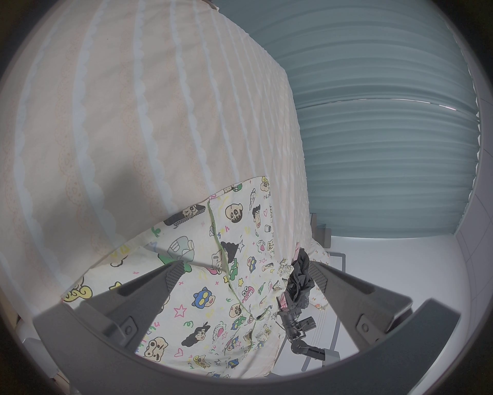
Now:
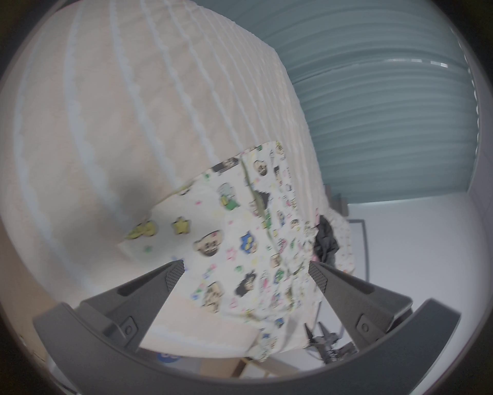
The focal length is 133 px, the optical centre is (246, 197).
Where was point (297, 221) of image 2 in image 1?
[272, 264]
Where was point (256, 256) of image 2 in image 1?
[212, 309]
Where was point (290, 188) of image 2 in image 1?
[270, 229]
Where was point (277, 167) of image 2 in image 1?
[258, 206]
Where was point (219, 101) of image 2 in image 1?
[195, 127]
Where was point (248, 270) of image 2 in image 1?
[201, 323]
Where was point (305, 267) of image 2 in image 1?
[273, 306]
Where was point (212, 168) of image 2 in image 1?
[165, 220]
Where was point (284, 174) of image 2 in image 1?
[265, 213]
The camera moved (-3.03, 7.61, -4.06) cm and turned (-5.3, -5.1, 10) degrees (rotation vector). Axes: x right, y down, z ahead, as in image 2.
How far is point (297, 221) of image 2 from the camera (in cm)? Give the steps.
Same point in image 1: (272, 264)
Lens distortion: too large to triangulate
Depth: about 47.7 cm
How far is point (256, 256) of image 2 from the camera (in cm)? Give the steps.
Same point in image 1: (212, 309)
Lens distortion: too large to triangulate
Depth: about 26.7 cm
